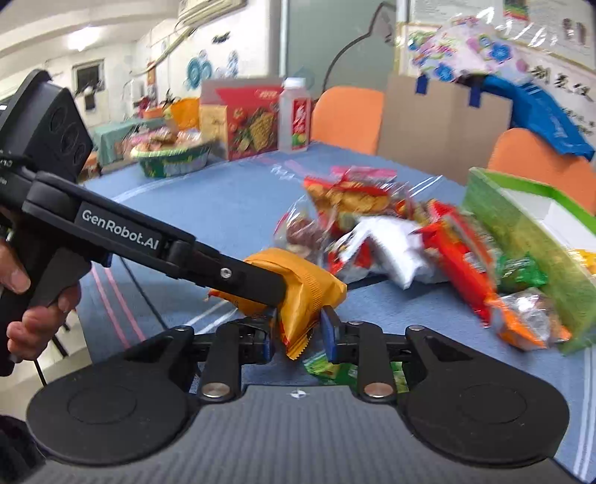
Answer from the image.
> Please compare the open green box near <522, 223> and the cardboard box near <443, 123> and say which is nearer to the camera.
the open green box
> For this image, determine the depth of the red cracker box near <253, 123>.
50.2 centimetres
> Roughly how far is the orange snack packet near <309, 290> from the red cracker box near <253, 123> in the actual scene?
46.2 centimetres
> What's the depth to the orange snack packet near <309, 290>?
13.0 centimetres
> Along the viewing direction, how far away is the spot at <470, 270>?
18.4 centimetres
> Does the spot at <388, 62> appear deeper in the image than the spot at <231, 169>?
yes
